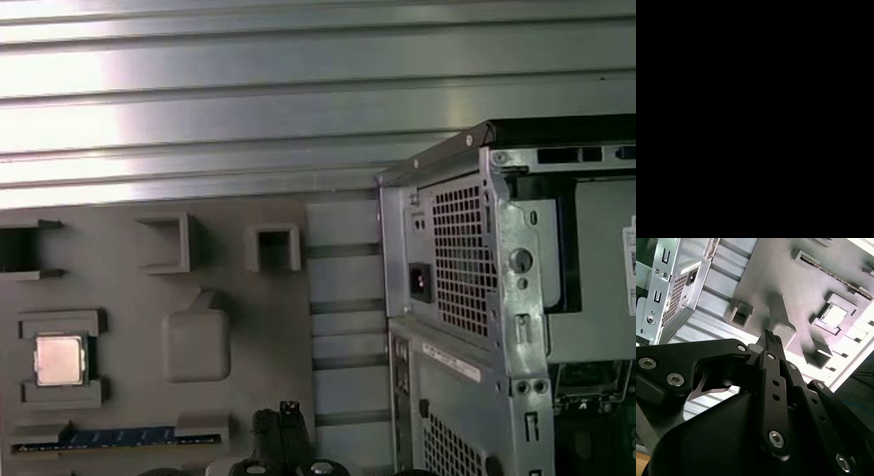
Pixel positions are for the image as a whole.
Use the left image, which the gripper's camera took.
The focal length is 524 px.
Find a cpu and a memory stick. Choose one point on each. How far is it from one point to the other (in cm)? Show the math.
Cpu: at (61, 359), depth ≈ 34.8 cm
Memory stick: at (116, 437), depth ≈ 34.8 cm
Difference across the image ≈ 6.4 cm
Depth difference = 34.8 - 34.8 = 0.0 cm
Distance = √(difference across the image² + depth difference²) = √(6.4² + 0.0²) = 6.4 cm
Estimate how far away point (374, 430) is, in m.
0.370
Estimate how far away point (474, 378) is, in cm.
23.1
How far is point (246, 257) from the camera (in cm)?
36.8
